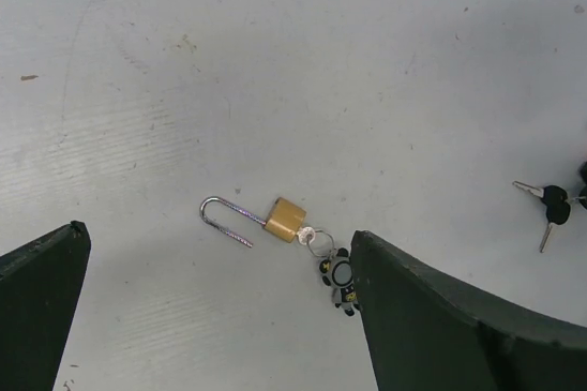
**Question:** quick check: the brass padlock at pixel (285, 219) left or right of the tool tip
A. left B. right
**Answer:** B. right

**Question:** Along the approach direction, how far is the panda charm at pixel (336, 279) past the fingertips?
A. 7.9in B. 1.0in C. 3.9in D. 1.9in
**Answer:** C. 3.9in

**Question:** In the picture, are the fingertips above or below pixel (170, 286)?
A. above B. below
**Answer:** A. above

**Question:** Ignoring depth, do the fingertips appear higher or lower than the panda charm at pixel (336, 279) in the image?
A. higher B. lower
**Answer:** A. higher

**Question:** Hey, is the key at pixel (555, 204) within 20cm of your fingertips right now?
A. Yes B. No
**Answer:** B. No

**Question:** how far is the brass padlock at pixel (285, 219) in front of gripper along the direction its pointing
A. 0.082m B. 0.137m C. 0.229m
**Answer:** B. 0.137m

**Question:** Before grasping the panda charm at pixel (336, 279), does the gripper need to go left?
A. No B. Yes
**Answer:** A. No

